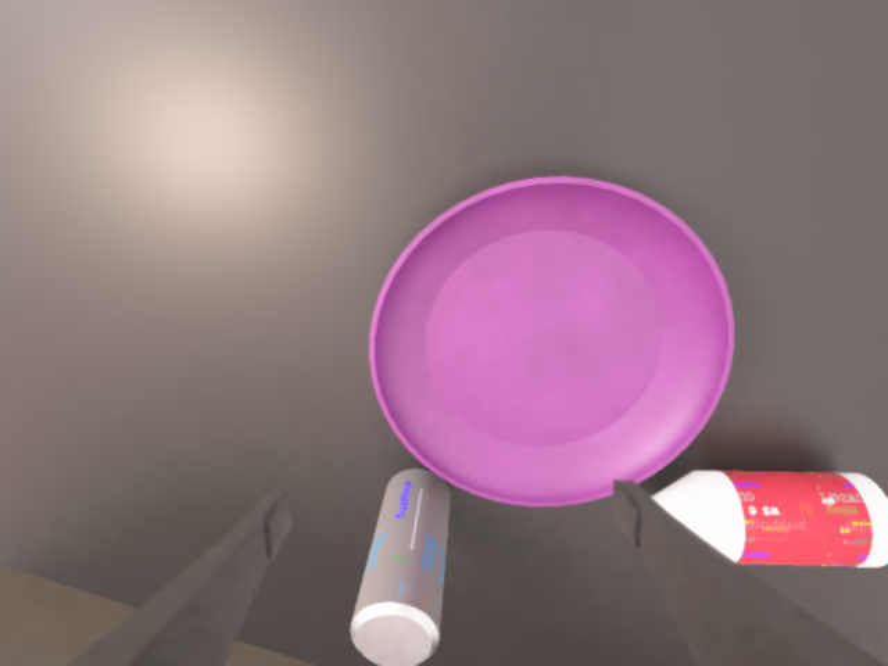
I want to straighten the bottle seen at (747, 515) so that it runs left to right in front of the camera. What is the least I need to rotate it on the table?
2 deg
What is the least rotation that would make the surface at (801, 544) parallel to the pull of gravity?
83 deg
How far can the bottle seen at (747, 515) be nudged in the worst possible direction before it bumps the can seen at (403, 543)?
13.6 cm
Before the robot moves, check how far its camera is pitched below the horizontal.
68 deg
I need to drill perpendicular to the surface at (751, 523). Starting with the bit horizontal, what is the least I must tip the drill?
58 deg
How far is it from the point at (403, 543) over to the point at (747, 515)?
23.3 cm
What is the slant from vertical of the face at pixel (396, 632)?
90 deg
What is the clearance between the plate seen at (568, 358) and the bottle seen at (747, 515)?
0.8 cm
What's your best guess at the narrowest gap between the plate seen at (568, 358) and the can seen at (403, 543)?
1.7 cm
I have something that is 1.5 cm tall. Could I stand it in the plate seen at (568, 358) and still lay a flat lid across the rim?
yes
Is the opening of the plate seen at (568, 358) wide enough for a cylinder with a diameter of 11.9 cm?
yes
